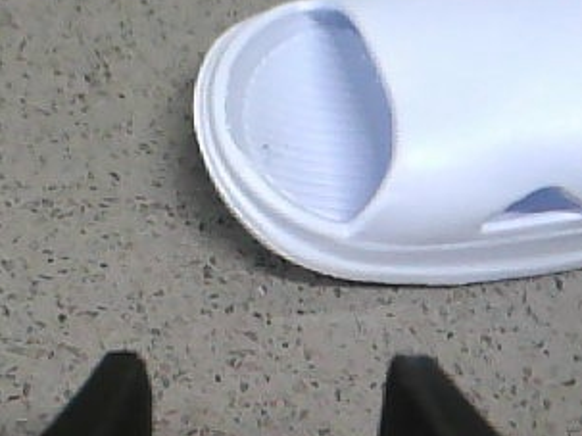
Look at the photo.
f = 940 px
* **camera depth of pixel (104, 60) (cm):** 28.5
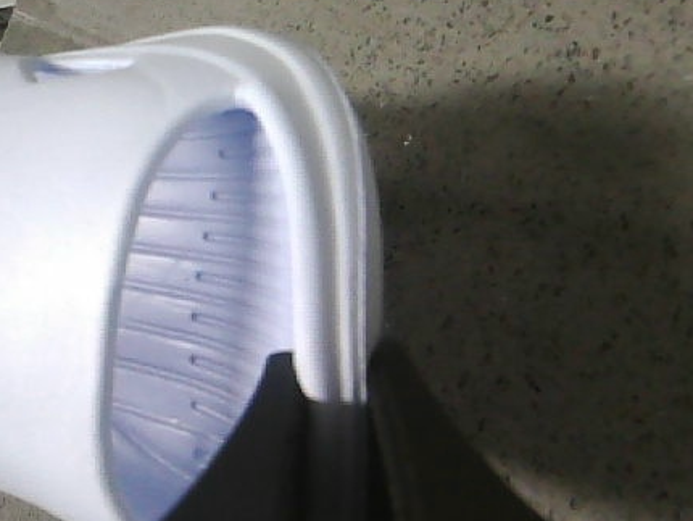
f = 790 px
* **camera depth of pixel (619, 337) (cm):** 19.9
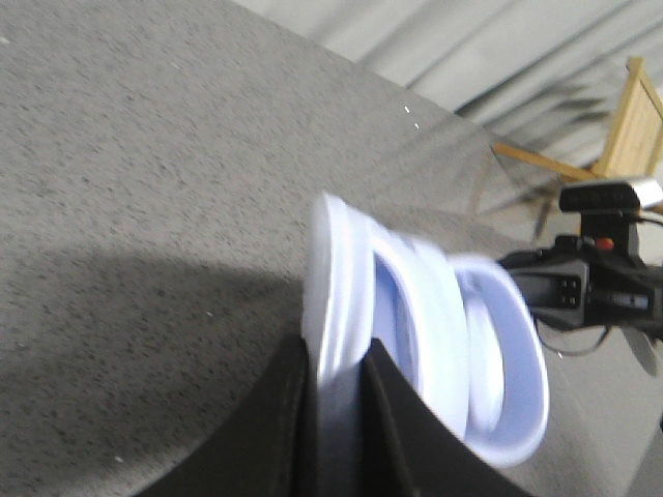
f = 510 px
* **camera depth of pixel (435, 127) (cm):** 80.0
